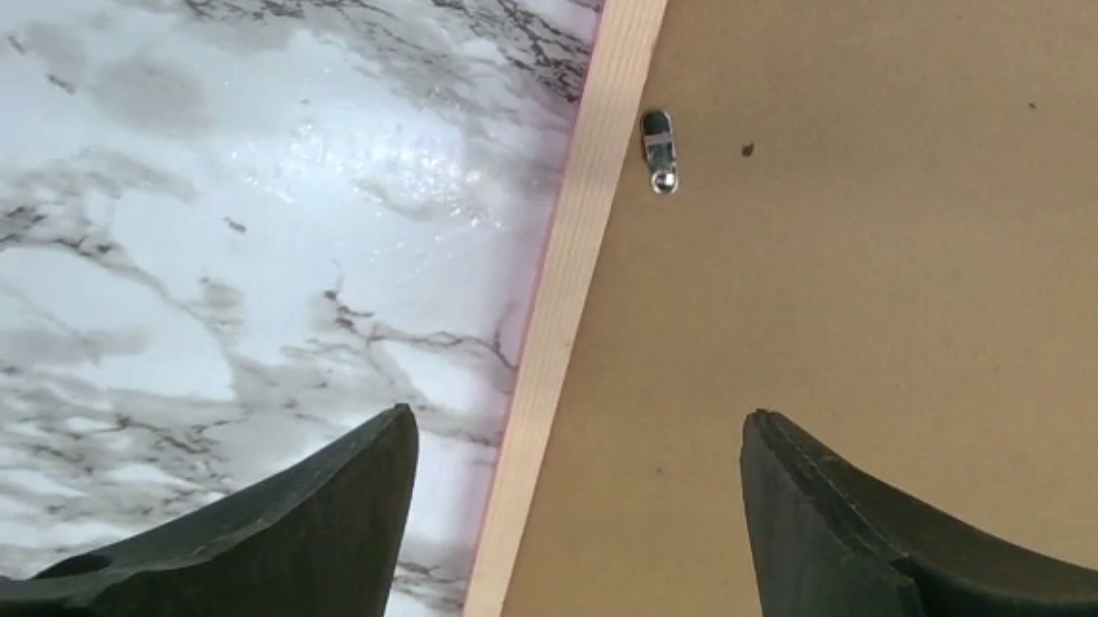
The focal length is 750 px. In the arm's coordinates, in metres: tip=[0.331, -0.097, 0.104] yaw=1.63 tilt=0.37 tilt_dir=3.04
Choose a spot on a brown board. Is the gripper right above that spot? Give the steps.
Brown board: at (936, 245)
Going straight down, the gripper lands at: (577, 254)
Gap right in the picture ≈ 0.110 m
Gap up in the picture ≈ 0.000 m
Picture right, in the arm's axes = (cos(yaw), sin(yaw)) = (cos(1.63), sin(1.63)) = (-0.059, 0.998)
Picture up, in the arm's axes = (-sin(yaw), cos(yaw)) = (-0.998, -0.059)
Move = gap right · picture right + gap up · picture up = 0.110 · (-0.059, 0.998) + 0.000 · (-0.998, -0.059) = (-0.006, 0.110) m
Goal = tip + move = (0.331, -0.097) + (-0.006, 0.110) = (0.325, 0.013) m
Distance to move = √((-0.006)² + 0.110²) = 0.110 m
Lined up (within 0.02 m)? 0.110 ≥ 0.02, so no
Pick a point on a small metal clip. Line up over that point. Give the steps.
Small metal clip: at (655, 125)
Going straight down, the gripper lands at: (577, 254)
Gap right in the picture ≈ 0.022 m
Gap up in the picture ≈ 0.039 m
Picture right, in the arm's axes = (cos(yaw), sin(yaw)) = (cos(1.63), sin(1.63)) = (-0.059, 0.998)
Picture up, in the arm's axes = (-sin(yaw), cos(yaw)) = (-0.998, -0.059)
Move = gap right · picture right + gap up · picture up = 0.022 · (-0.059, 0.998) + 0.039 · (-0.998, -0.059) = (-0.040, 0.020) m
Goal = tip + move = (0.331, -0.097) + (-0.040, 0.020) = (0.291, -0.077) m
Distance to move = √((-0.040)² + 0.020²) = 0.045 m
Already lined up (within 0.02 m)? 0.045 ≥ 0.02, so no
